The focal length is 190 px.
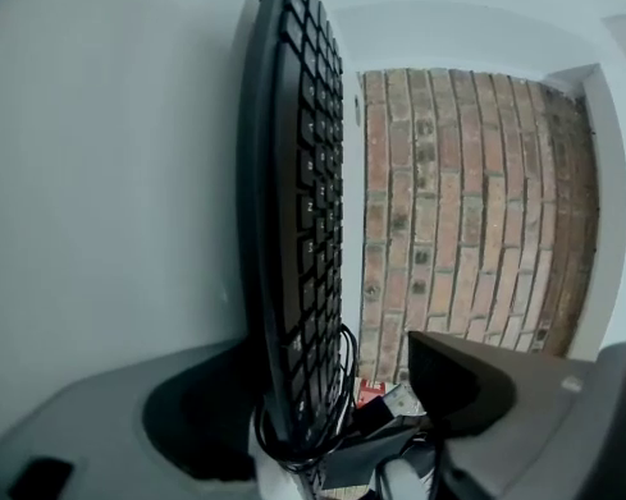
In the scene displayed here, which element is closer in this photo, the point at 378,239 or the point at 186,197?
the point at 186,197

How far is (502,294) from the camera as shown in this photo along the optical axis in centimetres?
37.5

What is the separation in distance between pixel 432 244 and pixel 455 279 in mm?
114

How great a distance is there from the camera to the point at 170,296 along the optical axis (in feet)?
0.233

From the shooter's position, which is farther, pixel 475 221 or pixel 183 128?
pixel 475 221

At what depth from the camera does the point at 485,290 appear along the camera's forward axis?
39.4cm

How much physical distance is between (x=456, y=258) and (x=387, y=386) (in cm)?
35.0

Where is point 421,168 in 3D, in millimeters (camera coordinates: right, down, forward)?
(270, -207, 417)

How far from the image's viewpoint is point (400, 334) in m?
0.497

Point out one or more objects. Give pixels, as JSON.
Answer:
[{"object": "thin black cable", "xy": [356, 359]}]

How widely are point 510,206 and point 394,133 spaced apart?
1.178 feet

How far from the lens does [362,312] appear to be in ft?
1.735

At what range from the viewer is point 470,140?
35.6cm

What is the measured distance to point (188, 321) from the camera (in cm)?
7.8

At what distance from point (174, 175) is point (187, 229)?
0.076ft

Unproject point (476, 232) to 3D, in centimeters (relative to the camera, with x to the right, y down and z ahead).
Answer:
(40.9, -4.4, 38.7)

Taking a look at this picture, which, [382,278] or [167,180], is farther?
[382,278]

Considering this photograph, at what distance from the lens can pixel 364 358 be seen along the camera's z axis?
1.805ft
